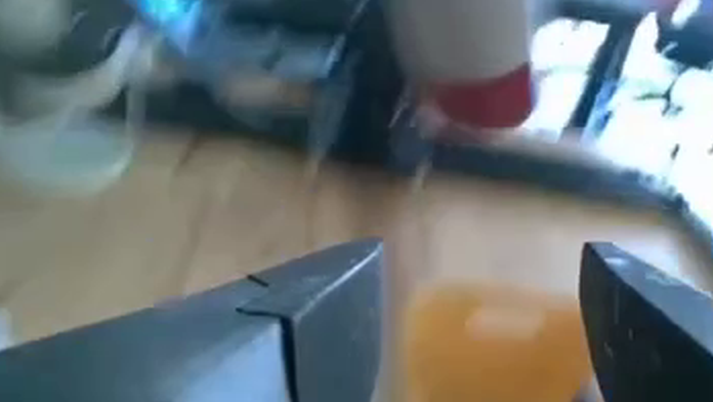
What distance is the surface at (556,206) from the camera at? 697 mm
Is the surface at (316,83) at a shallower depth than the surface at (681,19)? yep
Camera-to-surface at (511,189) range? 710 mm
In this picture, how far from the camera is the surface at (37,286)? 463 mm
